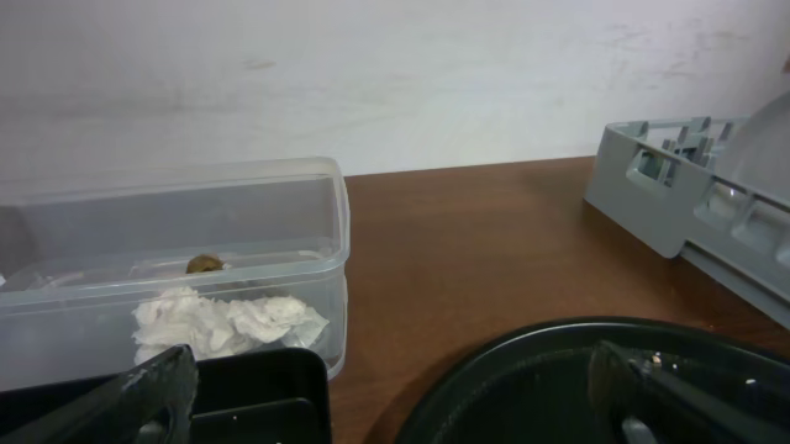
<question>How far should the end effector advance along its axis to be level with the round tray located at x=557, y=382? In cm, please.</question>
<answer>About 13.8 centimeters.</answer>
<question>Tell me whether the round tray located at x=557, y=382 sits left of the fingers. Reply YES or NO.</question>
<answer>NO.</answer>
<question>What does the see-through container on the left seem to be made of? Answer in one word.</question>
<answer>Plastic</answer>
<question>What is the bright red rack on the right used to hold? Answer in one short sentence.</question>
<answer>The rack on the right is grey, not red, and it seems to hold a pale, rounded dish.</answer>
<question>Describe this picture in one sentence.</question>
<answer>A brown surface against a pale wall holds a clear container with crumpled white material in it, a grey rack on the right, and dark containers in the foreground, with gripper fingers at the bottom edge.</answer>
